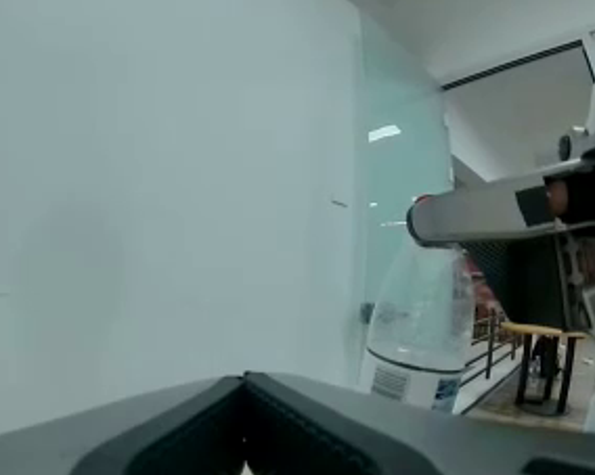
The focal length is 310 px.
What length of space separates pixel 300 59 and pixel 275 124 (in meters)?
0.340

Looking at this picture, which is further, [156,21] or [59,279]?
[156,21]

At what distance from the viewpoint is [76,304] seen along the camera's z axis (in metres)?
0.605

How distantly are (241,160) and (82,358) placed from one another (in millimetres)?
699

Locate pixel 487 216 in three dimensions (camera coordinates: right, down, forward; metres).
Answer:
(0.097, -0.010, 0.153)

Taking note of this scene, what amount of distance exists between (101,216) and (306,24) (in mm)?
1127

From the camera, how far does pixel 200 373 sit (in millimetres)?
814

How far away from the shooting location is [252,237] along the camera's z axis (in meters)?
0.950

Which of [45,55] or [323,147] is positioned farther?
[323,147]

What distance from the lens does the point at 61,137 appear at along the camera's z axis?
58.2cm

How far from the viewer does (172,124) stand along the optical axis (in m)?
0.778

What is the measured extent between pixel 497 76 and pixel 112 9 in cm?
218.1

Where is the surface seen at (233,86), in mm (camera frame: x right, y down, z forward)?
(-192, -478, 917)

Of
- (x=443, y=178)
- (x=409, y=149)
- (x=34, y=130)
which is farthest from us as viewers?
(x=443, y=178)

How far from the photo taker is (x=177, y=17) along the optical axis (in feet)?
2.561

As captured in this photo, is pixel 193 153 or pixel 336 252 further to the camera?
pixel 336 252

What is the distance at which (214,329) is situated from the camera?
2.792ft

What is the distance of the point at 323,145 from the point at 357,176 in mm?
223

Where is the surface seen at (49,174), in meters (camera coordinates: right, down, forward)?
(-0.552, -0.138, 0.566)

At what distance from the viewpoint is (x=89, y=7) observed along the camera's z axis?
1.974 feet

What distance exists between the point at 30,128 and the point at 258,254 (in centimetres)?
70.8

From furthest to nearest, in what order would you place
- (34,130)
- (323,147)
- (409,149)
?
(409,149), (323,147), (34,130)

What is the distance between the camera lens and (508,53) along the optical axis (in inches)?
63.99
